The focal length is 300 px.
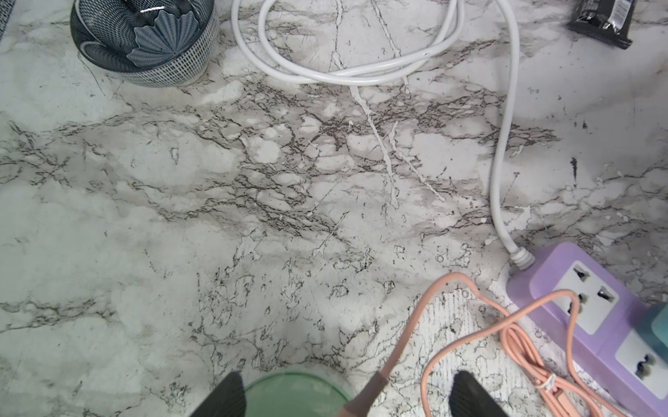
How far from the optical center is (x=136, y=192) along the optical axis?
259 millimetres

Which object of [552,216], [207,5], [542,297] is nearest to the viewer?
[542,297]

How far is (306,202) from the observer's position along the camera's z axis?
0.813ft

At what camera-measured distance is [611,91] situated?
0.258 meters

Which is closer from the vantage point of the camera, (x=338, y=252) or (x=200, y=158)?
(x=338, y=252)

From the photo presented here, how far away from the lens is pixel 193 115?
27.6 cm

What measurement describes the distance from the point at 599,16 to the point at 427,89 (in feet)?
0.524

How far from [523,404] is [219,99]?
33.4cm

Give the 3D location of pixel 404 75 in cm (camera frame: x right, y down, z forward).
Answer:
(6.5, -11.3, 27.3)

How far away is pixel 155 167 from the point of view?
26.4 cm

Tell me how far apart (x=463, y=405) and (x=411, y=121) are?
0.220 meters

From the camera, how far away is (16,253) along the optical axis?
0.252 meters

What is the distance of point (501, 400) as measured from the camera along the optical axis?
20.2 centimetres

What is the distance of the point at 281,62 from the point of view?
0.279m

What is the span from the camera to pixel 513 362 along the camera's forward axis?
0.682 ft

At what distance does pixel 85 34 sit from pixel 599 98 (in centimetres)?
42.8

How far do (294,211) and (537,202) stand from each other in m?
0.196

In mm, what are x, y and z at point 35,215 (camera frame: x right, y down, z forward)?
(-253, 6, 259)

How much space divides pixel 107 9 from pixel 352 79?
0.211m

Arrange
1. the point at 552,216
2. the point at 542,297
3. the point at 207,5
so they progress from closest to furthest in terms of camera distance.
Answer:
1. the point at 542,297
2. the point at 552,216
3. the point at 207,5

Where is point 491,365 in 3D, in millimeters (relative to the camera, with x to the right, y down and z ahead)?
(113, 106, 208)

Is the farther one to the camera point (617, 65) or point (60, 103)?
point (60, 103)

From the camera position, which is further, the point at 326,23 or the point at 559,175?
the point at 326,23
